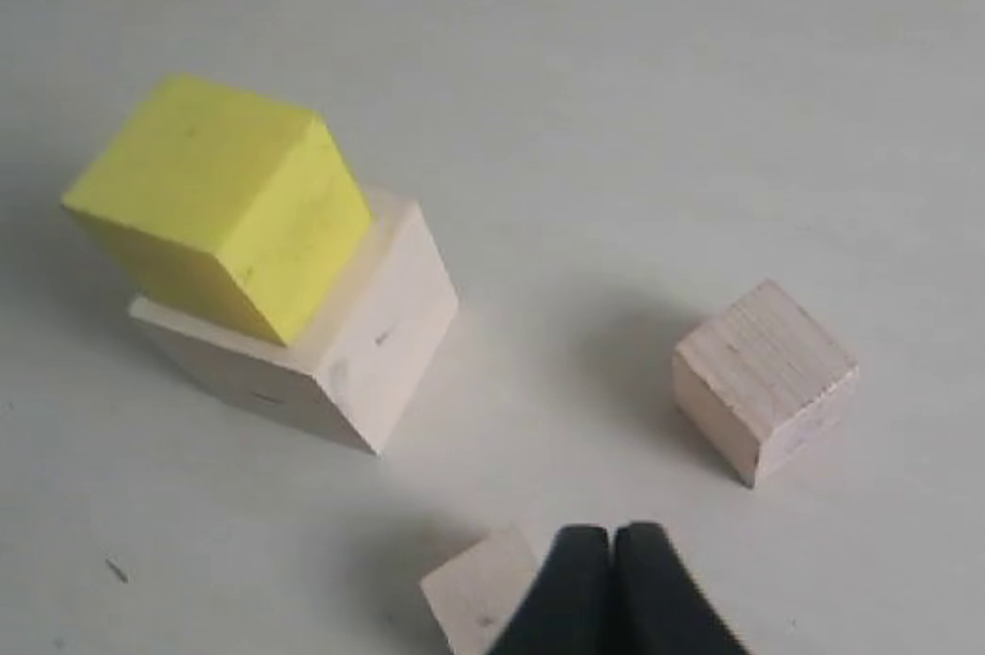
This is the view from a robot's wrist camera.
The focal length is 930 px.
Relative to my fingertips, how far to the side is the small cube @ 763,377? Use metres. Answer in JSON. Use signs: + is left.

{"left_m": -0.060}

Alignment to the yellow cube @ 223,198, two components please: lateral and vertical. Use metres. Answer in JSON. Count left and down as positive.

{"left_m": 0.115, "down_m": -0.014}

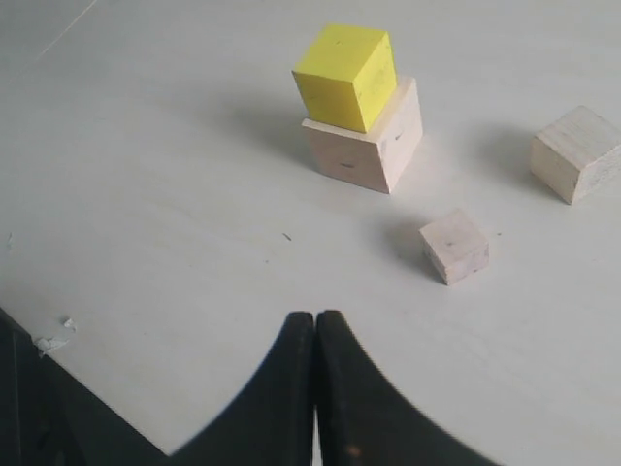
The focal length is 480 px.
Relative to my fingertips, how far to the side is the yellow cube @ 345,77? Use metres. Answer in JSON. Positive means left.

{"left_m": -0.031}

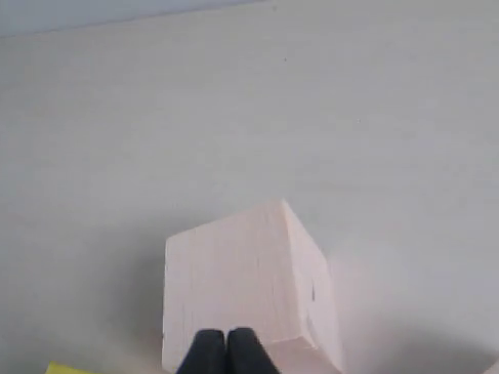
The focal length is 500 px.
Relative to my fingertips, how far to the side is the large cube @ 249,268? Use metres. Answer in JSON. Use signs: + is left.

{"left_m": -0.016}

